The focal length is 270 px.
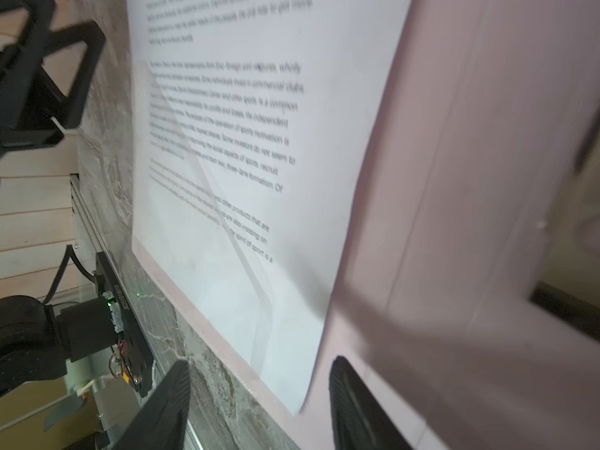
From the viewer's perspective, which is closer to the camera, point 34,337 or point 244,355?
point 244,355

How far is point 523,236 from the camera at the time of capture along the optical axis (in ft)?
0.242

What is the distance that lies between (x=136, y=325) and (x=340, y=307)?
0.289 meters

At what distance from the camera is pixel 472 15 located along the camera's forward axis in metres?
0.070

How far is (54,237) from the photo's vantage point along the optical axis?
19.54 inches

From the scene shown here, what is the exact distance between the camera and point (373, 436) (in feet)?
0.218

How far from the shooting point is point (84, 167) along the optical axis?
0.371 m

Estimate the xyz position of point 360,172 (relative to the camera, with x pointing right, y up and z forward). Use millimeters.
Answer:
(19, 16, 93)

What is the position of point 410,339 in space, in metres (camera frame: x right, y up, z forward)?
(0.034, -0.034, 0.095)

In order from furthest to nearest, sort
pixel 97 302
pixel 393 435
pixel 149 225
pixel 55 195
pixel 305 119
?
pixel 55 195, pixel 97 302, pixel 149 225, pixel 305 119, pixel 393 435

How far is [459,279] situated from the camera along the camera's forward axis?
0.274 ft

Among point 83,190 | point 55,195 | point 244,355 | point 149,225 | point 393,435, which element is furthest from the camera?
point 55,195

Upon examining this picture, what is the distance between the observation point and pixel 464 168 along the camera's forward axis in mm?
77

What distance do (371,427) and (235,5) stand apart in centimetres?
14.8

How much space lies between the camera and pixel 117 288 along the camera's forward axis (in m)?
0.323

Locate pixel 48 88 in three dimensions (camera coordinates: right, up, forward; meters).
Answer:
(-0.189, 0.097, 0.172)

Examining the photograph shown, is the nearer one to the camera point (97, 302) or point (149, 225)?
point (149, 225)

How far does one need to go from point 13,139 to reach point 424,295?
248mm

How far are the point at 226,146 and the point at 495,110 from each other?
10.2 cm

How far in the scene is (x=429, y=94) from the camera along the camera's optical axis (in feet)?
0.255

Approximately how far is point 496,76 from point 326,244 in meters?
0.064

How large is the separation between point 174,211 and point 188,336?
3.84 inches

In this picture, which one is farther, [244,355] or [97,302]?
[97,302]
